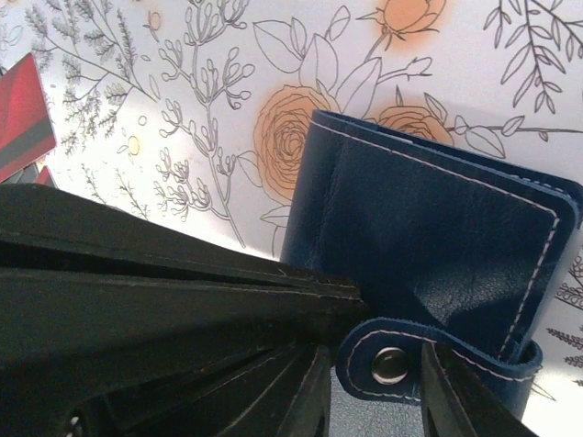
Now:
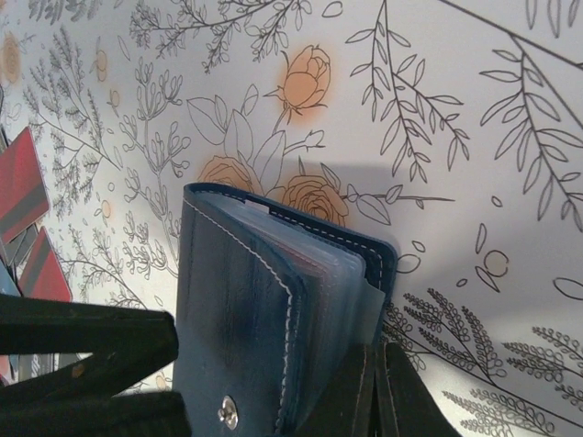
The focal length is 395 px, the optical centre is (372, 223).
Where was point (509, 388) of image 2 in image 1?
out of view
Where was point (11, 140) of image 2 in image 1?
[7, 69]
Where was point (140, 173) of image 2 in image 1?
[184, 105]
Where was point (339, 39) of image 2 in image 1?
out of view
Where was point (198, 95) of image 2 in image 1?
[270, 17]
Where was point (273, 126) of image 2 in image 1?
[366, 52]
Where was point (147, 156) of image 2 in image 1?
[194, 86]
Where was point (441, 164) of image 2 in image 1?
[574, 94]
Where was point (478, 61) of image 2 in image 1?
out of view
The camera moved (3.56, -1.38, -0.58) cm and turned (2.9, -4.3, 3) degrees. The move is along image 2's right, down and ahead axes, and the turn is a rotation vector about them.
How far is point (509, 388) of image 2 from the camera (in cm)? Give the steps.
Same point in image 1: out of view, so can't triangulate
Depth by eye ≈ 9.1 cm
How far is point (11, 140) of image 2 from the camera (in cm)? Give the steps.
Same point in image 1: (7, 69)
Lens distortion: small
Corrected for the turn = (7, 69) rotated by (-2.9, 4.3, -3) degrees = (57, 117)
Shift in x = 57 - 11 = 46 px
Pixels from centre = 57 - 372 = -315 px
Depth = (focal length · move right - pixels from centre · move ahead) / shift = (395 · 3.56 - (-315) · (-0.58)) / 46 = (1406.2 - 182.7) / 46 = 1223.5 / 46 = 26.6 cm
